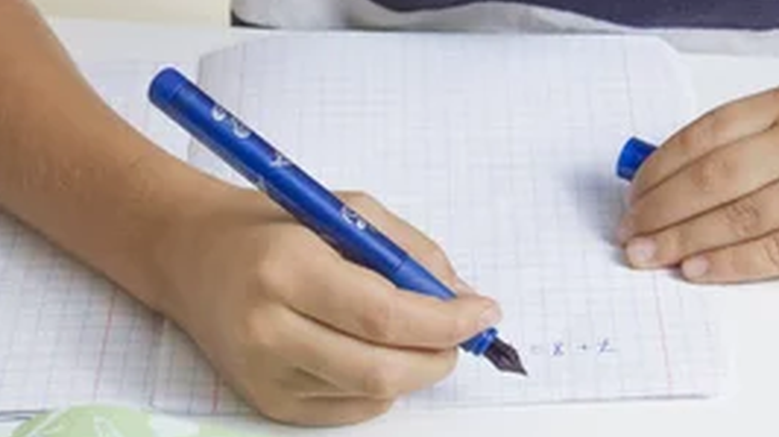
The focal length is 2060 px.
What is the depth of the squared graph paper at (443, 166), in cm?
75.1
